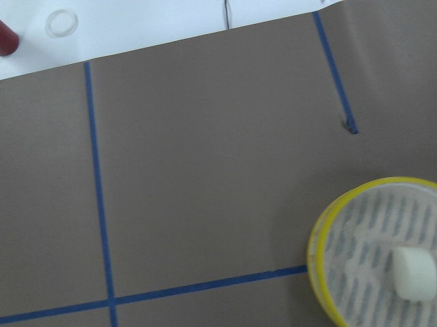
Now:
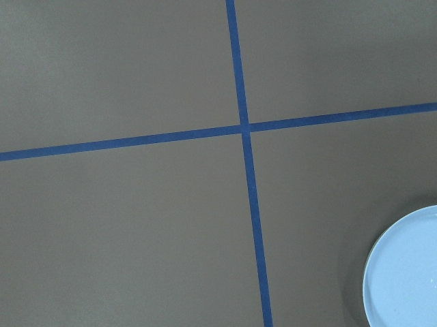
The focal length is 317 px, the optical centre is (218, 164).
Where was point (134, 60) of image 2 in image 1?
[31, 250]
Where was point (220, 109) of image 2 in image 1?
[92, 286]
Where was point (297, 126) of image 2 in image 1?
[152, 298]
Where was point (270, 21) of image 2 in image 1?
[131, 213]
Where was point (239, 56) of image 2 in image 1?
[108, 242]
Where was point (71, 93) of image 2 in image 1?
out of view
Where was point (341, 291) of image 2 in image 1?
out of view
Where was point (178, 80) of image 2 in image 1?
[62, 264]
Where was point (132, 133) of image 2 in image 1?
[26, 309]
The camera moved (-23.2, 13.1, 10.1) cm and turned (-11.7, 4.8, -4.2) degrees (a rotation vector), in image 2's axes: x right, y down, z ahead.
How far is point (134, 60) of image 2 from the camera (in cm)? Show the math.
In image 1: (31, 250)
Lens distortion: small
With the camera's turn undone = (31, 250) rotated by (11.7, -4.8, 4.2) degrees = (-4, 171)
Parallax in x = -4 − 134 = -138 px
Pixels from centre = -4 − 218 = -222 px
Depth = (focal length × move right − pixels from centre × move ahead) ÷ parallax = (317 × (-23.2) − (-222) × 10.1) ÷ (-138) = (-7354.4 − (-2242.2)) ÷ (-138) = -5112.2 ÷ (-138) = 37.0 cm
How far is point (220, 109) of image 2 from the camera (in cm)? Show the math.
In image 1: (92, 286)
Lens distortion: small
With the camera's turn undone = (92, 286) rotated by (11.7, -4.8, 4.2) degrees = (62, 209)
Parallax in x = 62 − 220 = -158 px
Pixels from centre = 62 − 218 = -156 px
Depth = (focal length × move right − pixels from centre × move ahead) ÷ parallax = (317 × (-23.2) − (-156) × 10.1) ÷ (-158) = (-7354.4 − (-1575.6)) ÷ (-158) = -5778.8 ÷ (-158) = 36.6 cm
